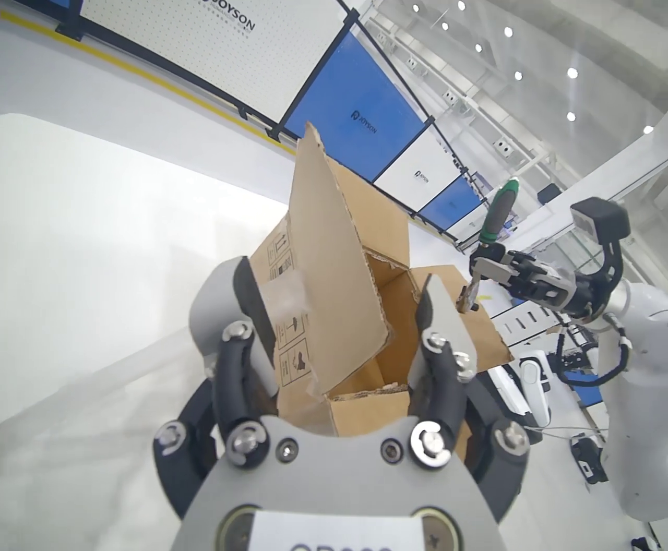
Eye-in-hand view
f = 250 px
The distance between the lens and point (359,69) is 2.08 m.
Along the camera's viewing axis, point (263,138) is 2.16 m out.
The depth of point (329,92) is 2.17 m.
Of the pair point (435,36) and point (171,132), the one farther out is point (435,36).
